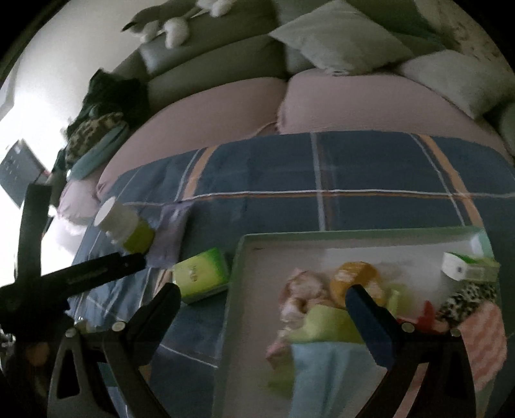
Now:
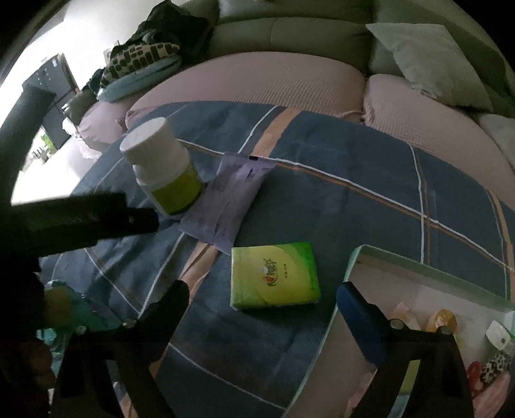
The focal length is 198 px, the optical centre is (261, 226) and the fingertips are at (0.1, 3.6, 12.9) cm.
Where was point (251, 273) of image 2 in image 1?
[184, 277]
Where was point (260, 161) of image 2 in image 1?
[184, 202]
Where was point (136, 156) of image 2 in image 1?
[106, 225]
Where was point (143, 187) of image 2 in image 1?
[116, 244]
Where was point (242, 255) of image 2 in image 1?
[178, 268]
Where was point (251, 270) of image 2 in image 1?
[183, 276]
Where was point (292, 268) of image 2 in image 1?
[205, 266]
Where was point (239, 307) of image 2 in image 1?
[187, 303]
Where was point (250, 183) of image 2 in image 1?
[179, 220]
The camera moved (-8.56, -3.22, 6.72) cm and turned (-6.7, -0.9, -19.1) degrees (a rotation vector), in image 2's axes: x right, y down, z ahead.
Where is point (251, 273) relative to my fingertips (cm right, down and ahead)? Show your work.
In image 1: (184, 277)
Lens distortion: too large to triangulate
Depth by eye ≈ 14.0 cm
Right of the camera = (x − centre x) × depth / focal length = (251 − 261) × 14.0 / 198 = -0.7 cm
Down from the camera = (y − centre y) × depth / focal length = (273 − 226) × 14.0 / 198 = 3.3 cm
From the fingertips = (right, down, depth) − fingertips = (-0.7, 3.3, 14.0) − (0.1, 3.6, 12.9) = (-0.8, -0.3, 1.1) cm
Is that point where the fingertips would close? maybe
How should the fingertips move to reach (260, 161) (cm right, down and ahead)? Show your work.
In image 1: (184, 202)
Lens distortion: too large to triangulate
Depth by eye ≈ 20.3 cm
Right of the camera ≈ -0.1 cm
Down from the camera ≈ -7.0 cm
From the fingertips = (right, down, depth) − fingertips = (-0.1, -7.0, 20.3) − (0.1, 3.6, 12.9) = (-0.2, -10.6, 7.4) cm
Is that point where the fingertips would close? no
